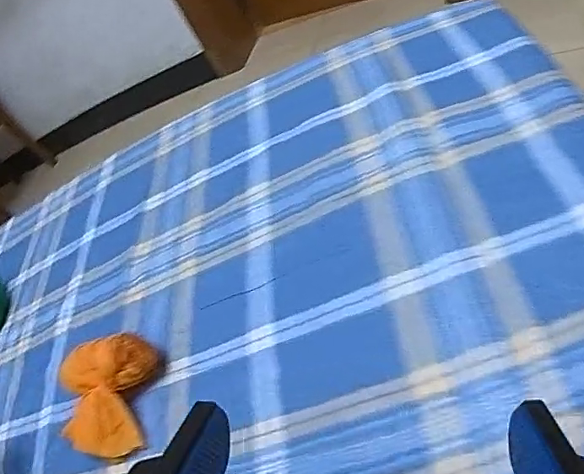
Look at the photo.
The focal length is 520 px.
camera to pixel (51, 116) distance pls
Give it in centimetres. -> About 219.3 cm
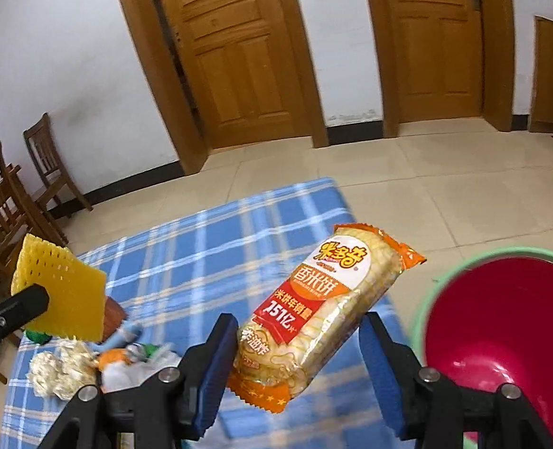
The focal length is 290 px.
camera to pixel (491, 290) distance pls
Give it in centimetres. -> About 28.9 cm
